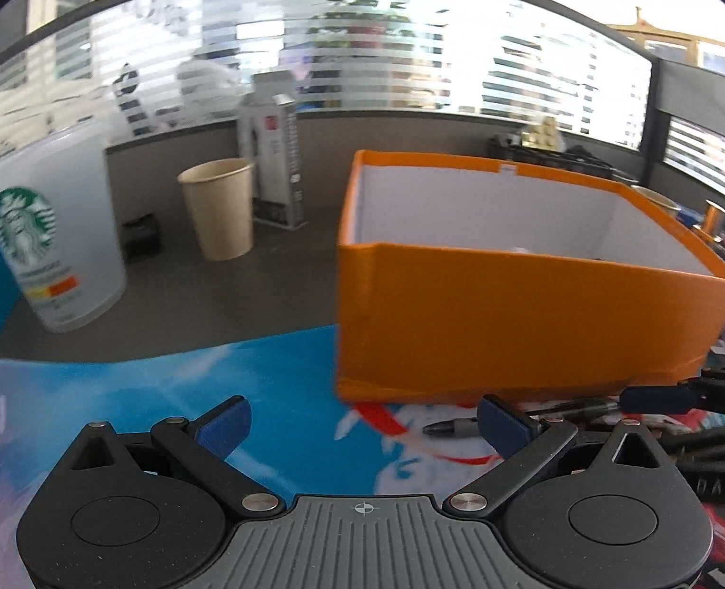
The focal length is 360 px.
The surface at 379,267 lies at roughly 148 millimeters from the camera.
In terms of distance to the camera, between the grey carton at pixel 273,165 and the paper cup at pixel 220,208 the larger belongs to the grey carton.
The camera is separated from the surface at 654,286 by 140 millimeters.
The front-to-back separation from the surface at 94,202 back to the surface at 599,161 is 187 millimeters.
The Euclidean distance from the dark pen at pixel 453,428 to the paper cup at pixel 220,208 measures 275 millimeters.
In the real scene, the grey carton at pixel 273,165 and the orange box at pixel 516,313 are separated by 309 millimeters, point to point.
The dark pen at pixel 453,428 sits 183 millimeters from the camera.
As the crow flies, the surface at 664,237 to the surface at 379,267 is 287 millimeters.
